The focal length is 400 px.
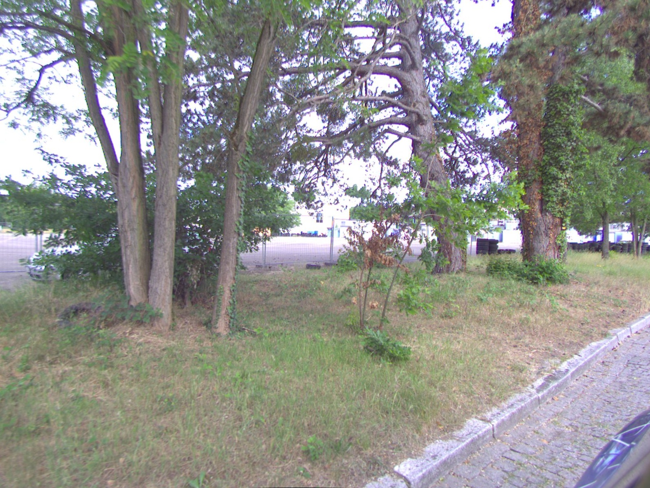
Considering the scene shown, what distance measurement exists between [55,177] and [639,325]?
9.93 m

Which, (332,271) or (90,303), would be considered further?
(332,271)

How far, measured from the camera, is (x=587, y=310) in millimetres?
7122

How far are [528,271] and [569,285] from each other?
2.86ft

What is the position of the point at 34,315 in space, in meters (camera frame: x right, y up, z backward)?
(-3.75, -0.89, -5.00)

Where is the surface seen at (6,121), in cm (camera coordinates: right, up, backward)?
(-533, 197, -641)

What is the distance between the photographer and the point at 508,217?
4736 mm

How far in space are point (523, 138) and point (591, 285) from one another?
3.85m

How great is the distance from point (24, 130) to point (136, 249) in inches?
177

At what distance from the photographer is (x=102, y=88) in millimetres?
1645

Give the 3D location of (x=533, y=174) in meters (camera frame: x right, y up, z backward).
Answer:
(5.30, 1.71, -10.60)

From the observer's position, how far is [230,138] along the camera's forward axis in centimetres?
488

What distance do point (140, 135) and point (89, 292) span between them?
8.71 ft

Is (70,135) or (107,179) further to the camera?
(70,135)

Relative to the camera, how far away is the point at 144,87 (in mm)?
1679

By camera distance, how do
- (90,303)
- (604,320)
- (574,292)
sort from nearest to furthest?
(90,303), (604,320), (574,292)

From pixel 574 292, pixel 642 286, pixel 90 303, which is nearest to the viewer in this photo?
pixel 90 303

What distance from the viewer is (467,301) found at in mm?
7375

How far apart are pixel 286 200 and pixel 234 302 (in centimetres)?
203

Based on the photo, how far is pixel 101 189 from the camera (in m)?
5.51

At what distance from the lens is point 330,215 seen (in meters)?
17.0

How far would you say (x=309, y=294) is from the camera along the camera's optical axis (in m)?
8.19
